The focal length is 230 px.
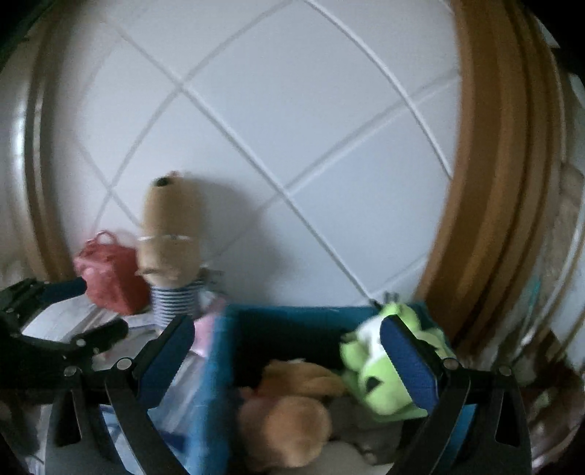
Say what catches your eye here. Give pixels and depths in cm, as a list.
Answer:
- blue container (220,383): 24.7 cm
- tan plush (288,412): 20.8 cm

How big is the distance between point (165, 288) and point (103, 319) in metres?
0.38

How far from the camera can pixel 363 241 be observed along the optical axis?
24.02 inches

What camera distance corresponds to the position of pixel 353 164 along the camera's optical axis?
523 mm

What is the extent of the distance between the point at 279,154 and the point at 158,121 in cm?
37.4

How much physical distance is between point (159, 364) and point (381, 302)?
2.414ft

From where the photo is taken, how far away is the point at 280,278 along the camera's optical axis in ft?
2.23

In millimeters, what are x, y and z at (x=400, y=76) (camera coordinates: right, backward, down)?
(291, -399, -444)

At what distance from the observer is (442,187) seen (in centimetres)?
51.6

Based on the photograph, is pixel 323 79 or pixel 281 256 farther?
pixel 281 256

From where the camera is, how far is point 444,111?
0.42 meters

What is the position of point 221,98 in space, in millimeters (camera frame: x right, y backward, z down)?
(-169, -469, -384)

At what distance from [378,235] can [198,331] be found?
21.86 inches

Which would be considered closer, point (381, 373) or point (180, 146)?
point (381, 373)

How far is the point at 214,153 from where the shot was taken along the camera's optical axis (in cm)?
53.5

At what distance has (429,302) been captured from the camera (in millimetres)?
556

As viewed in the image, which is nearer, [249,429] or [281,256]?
[249,429]

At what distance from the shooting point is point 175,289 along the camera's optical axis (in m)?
0.55
